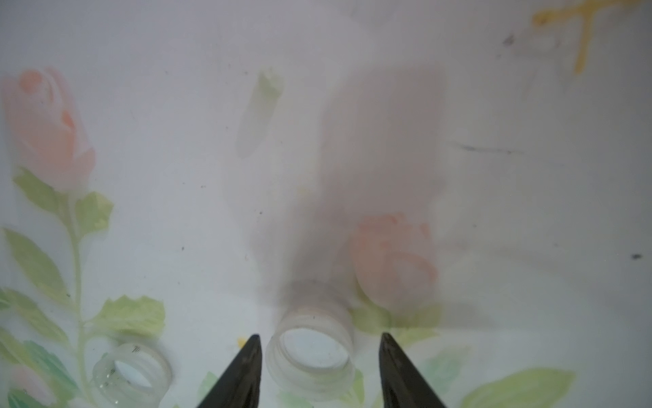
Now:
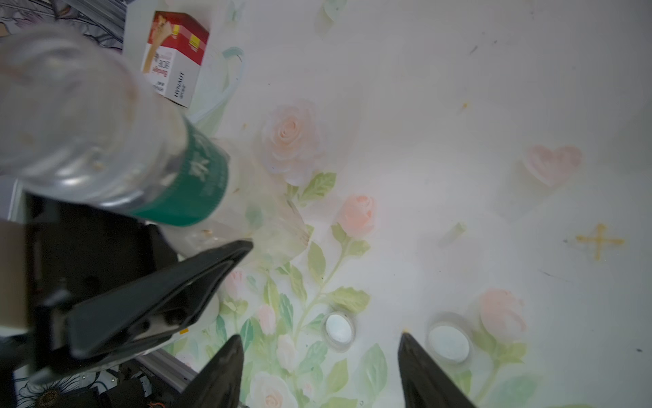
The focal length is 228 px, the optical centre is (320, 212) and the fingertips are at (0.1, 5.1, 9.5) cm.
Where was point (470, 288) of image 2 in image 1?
[327, 231]
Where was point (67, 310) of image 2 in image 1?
out of view
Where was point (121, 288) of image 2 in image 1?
out of view
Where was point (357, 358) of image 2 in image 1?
[191, 400]
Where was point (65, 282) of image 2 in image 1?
out of view
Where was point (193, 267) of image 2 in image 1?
out of view
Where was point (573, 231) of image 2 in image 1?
[524, 6]
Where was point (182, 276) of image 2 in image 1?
out of view
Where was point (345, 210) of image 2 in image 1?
[17, 130]
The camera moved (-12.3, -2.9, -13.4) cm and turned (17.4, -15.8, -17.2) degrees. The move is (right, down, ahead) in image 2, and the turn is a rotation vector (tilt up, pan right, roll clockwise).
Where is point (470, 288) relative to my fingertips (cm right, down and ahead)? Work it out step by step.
Same point in image 1: (327, 231)
Lens distortion: small
Corrected for the turn = (327, 231) rotated by (-17.4, 15.8, 17.2) degrees = (377, 319)
Shift in x = 377 - 470 = -93 px
Pixels from centre = 377 - 320 = 57 px
Depth = (focal length · move right - pixels from centre · move ahead) / shift = (228 · (-12.3) - 57 · (-13.4)) / (-93) = (-2804.4 - (-763.8)) / (-93) = -2040.6 / (-93) = 21.9 cm
Right of the camera ≈ 14.5 cm
Down from the camera ≈ 6.8 cm
Offset = (right, down, depth) - fingertips = (14.5, 6.8, 21.9) - (0.1, 5.1, 9.5) = (14.4, 1.7, 12.4) cm
Between the fingers? no
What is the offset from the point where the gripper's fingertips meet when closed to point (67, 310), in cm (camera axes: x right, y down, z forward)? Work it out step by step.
Same point in image 1: out of view, so can't triangulate
Estimated depth ≈ 11.0 cm
Right of the camera ≈ -12.2 cm
Down from the camera ≈ 4.4 cm
Offset = (right, down, depth) - fingertips = (-12.2, 4.4, 11.0) - (0.1, 5.1, 9.5) = (-12.3, -0.7, 1.5) cm
Between the fingers? no
